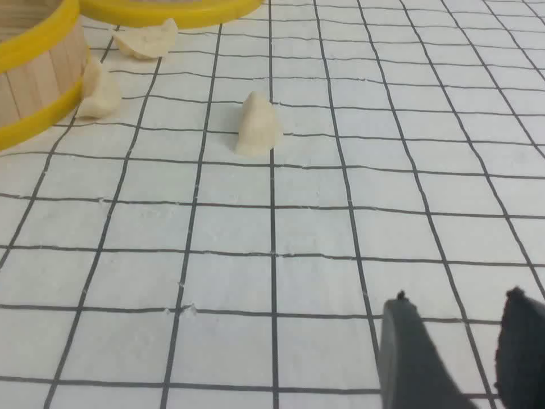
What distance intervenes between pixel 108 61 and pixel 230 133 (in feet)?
0.487

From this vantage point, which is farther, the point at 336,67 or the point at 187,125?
the point at 336,67

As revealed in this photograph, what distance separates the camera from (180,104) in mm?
398

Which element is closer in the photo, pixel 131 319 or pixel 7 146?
pixel 131 319

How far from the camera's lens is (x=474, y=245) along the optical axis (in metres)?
0.301

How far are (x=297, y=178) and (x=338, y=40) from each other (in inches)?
8.61

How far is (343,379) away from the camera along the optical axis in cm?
23.2

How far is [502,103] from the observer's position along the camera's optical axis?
42.5 cm

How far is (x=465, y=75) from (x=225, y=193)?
0.858 feet

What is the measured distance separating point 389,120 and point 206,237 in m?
0.184

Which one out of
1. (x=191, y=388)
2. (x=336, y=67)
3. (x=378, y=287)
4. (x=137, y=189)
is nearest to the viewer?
(x=191, y=388)

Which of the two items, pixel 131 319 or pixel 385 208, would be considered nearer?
pixel 131 319

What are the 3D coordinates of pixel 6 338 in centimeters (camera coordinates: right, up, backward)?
(-12.4, -6.3, -23.7)

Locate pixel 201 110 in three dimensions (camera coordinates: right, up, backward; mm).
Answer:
(-54, 72, -392)

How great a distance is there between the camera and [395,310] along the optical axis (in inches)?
4.08

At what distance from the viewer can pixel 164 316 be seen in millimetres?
252

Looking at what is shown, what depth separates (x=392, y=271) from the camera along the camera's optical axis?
28.3 centimetres

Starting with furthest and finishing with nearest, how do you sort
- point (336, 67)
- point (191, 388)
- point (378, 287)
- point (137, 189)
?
1. point (336, 67)
2. point (137, 189)
3. point (378, 287)
4. point (191, 388)

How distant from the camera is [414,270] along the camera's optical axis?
0.930ft

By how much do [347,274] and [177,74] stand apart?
0.244 m

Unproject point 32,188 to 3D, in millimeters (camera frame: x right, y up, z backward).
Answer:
(-148, 10, -315)

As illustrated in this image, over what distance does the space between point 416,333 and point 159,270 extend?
198mm

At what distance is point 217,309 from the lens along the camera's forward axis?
25.6cm
